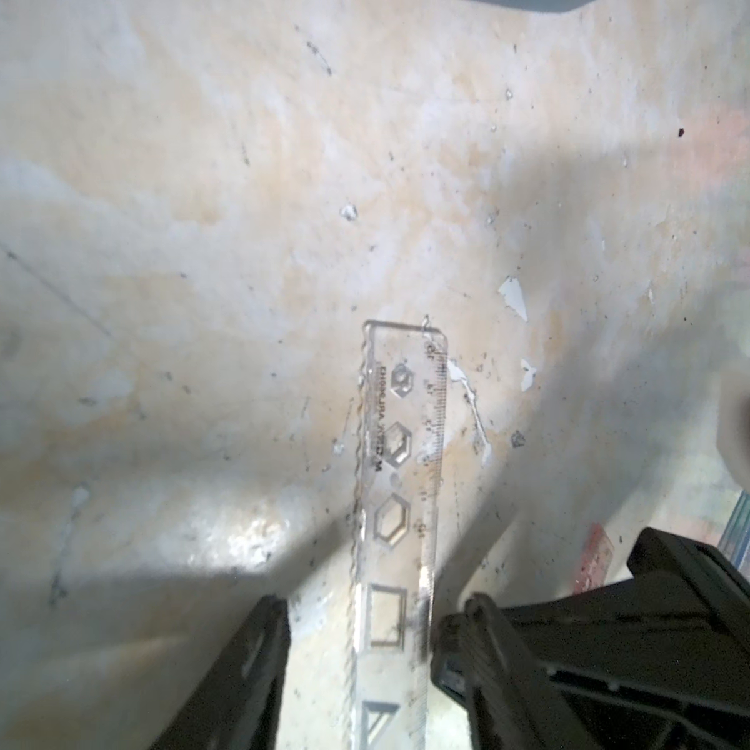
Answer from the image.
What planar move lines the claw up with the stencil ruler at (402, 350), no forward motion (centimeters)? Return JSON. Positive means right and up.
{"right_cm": 0.5, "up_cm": 4.5}

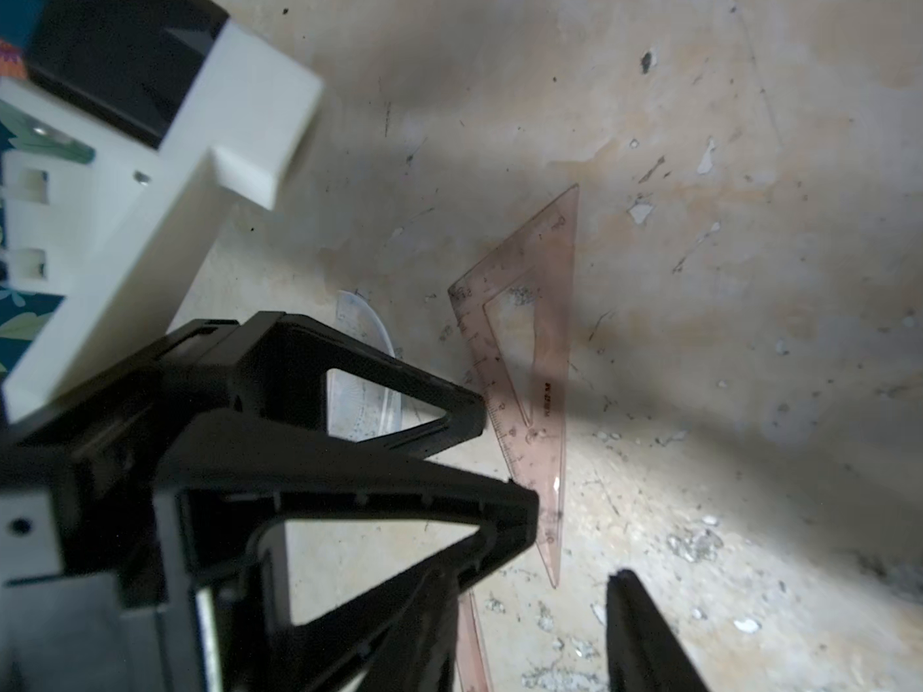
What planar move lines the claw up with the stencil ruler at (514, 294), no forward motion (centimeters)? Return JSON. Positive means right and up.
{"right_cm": -0.4, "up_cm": 2.6}

